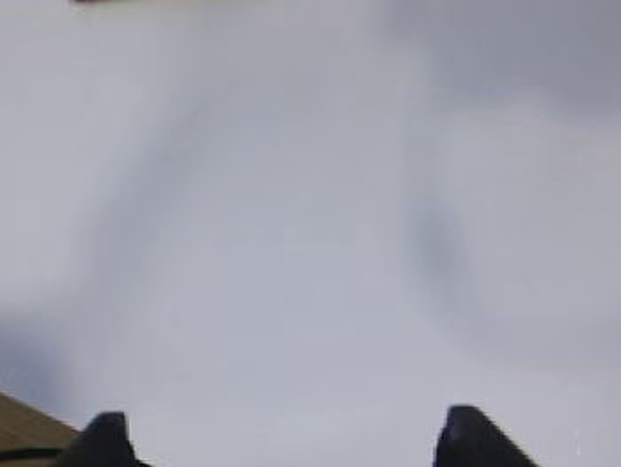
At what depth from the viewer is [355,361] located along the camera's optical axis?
36.5cm

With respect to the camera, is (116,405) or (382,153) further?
(116,405)

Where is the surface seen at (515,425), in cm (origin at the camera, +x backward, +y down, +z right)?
(-34.7, 7.6, 8.1)

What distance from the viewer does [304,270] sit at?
0.369m

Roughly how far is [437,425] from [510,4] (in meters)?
0.170

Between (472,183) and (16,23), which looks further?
(16,23)

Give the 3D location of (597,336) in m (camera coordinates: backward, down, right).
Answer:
(-0.338, 0.040, 0.110)

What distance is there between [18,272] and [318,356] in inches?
5.96

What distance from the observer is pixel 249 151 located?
0.375 metres

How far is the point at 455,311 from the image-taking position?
0.353m

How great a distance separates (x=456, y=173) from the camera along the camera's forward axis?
35.1 cm

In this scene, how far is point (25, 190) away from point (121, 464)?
0.328 meters

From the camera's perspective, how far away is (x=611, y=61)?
1.096 ft

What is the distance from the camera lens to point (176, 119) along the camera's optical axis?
1.260ft

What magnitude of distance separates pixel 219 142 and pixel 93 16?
84 millimetres

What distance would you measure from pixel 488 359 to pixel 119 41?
0.694ft

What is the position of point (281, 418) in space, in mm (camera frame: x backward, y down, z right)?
(-375, 80, -13)

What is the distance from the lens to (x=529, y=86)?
1.123ft

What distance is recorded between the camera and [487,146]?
0.347 m

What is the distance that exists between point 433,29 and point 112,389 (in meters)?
0.213
